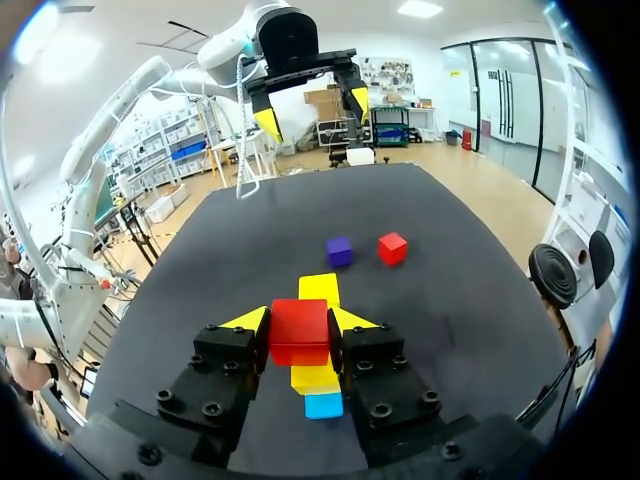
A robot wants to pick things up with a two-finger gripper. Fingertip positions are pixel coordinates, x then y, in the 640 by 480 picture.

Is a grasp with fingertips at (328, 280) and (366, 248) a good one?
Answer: No

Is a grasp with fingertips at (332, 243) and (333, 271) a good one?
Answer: Yes

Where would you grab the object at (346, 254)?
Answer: [[321, 259], [356, 252]]

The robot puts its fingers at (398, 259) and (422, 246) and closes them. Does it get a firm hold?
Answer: No

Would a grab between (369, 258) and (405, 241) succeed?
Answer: Yes

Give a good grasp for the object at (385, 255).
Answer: [[367, 260], [413, 245]]

